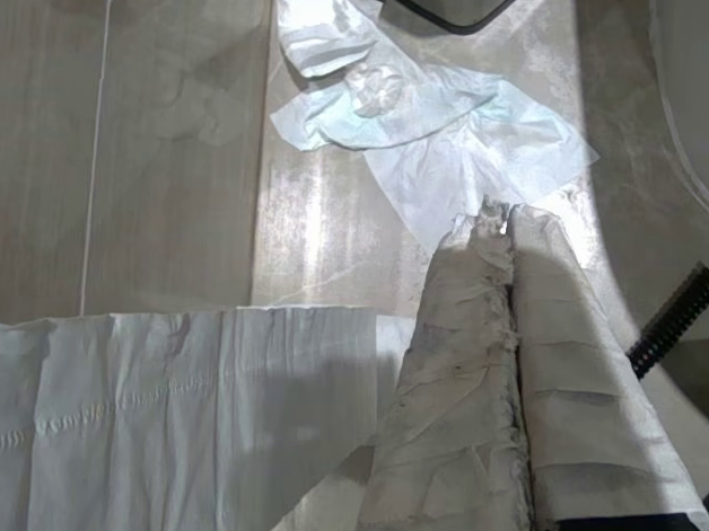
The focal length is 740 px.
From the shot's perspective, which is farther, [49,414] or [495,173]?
[495,173]

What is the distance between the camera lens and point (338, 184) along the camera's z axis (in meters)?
0.663

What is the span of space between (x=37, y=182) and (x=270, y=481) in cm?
15.8

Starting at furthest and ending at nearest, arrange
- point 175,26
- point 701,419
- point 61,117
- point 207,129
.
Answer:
1. point 701,419
2. point 207,129
3. point 175,26
4. point 61,117

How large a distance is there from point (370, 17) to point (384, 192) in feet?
0.498

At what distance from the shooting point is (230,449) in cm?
27.2

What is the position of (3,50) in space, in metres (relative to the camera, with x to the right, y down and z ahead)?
(-0.129, -0.080, 0.293)

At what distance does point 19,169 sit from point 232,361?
121 millimetres

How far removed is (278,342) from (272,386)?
0.023 m

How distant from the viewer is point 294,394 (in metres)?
0.364

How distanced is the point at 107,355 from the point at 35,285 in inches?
6.66

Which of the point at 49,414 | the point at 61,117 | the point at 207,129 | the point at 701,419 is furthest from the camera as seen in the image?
the point at 701,419

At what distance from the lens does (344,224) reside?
0.660 metres

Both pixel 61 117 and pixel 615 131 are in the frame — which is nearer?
pixel 61 117

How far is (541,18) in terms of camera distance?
64.4 cm

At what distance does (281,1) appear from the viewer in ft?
2.119

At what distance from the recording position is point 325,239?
662mm

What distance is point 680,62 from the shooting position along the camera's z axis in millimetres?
578

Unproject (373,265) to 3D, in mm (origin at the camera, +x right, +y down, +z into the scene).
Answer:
(18, -1, 655)

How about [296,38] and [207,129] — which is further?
[296,38]

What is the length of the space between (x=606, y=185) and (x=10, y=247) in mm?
481

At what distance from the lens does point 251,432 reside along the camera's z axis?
0.964ft

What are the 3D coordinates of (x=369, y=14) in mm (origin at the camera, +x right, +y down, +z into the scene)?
(15, -218, 651)
